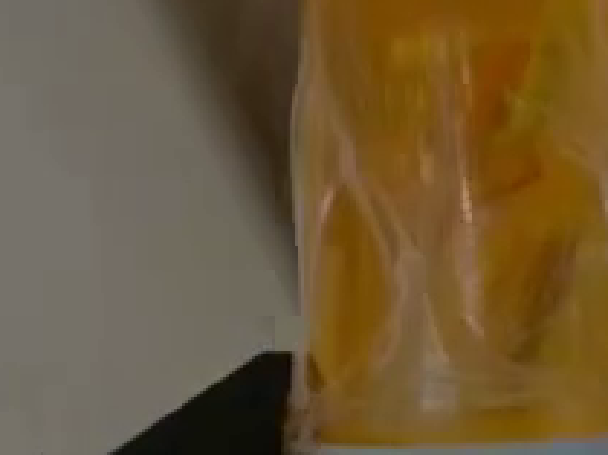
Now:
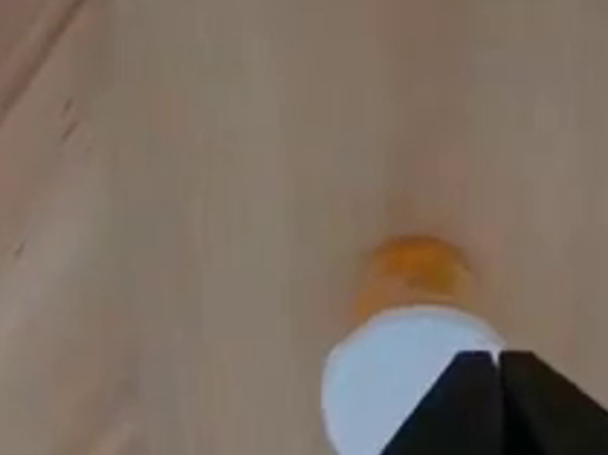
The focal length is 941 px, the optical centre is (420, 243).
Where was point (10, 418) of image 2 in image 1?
out of view
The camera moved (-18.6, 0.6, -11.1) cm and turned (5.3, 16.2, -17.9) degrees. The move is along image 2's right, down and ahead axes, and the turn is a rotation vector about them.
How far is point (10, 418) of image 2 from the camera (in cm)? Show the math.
Match in image 1: out of view, so can't triangulate
Depth by eye ≈ 32.5 cm
